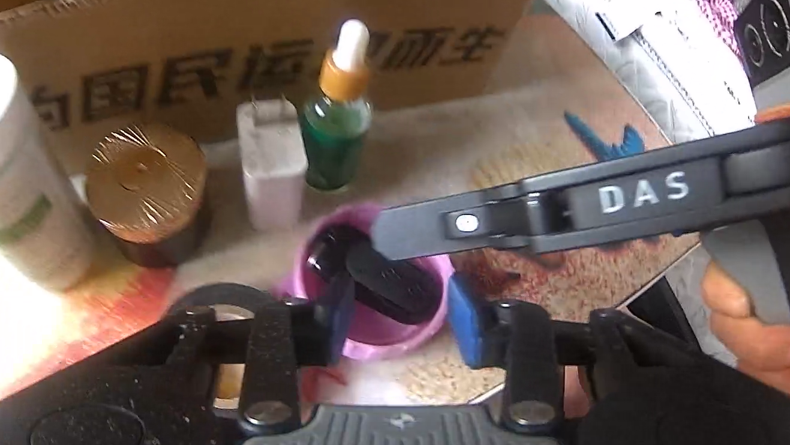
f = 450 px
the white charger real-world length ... 6.4 cm
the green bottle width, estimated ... 3.1 cm
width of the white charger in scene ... 2.9 cm
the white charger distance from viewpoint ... 19.9 cm
